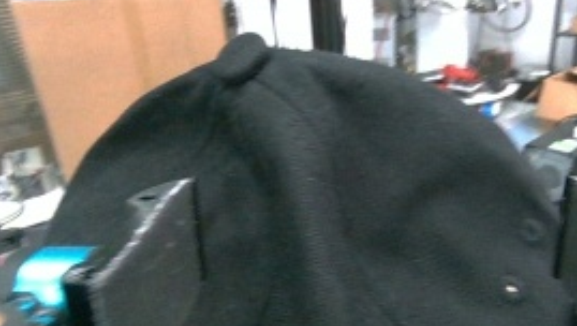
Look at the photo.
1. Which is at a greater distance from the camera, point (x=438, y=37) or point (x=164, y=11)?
point (x=438, y=37)
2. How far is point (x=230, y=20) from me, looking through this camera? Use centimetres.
193cm
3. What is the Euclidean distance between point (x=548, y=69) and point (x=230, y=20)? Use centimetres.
219cm
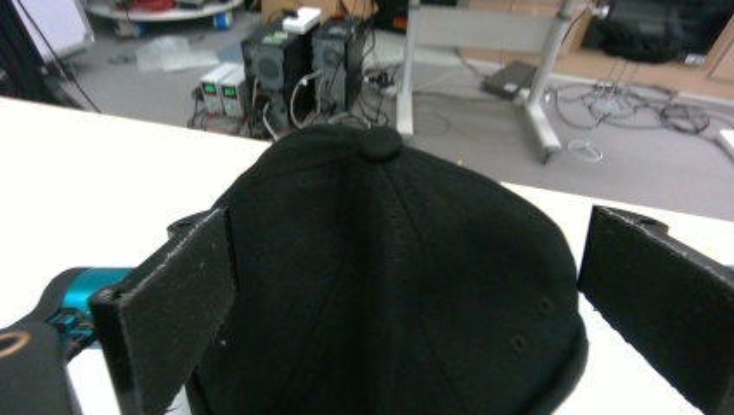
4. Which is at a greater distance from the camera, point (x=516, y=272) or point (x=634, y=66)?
point (x=634, y=66)
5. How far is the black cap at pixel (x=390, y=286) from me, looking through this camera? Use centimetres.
13cm
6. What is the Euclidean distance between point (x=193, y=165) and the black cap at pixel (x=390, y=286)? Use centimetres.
24cm
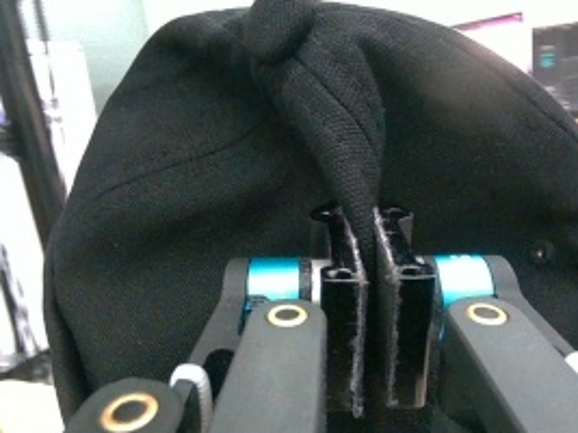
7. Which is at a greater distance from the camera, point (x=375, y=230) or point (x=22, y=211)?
point (x=22, y=211)
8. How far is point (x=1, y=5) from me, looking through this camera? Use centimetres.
119cm
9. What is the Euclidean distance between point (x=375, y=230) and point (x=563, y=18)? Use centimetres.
180cm
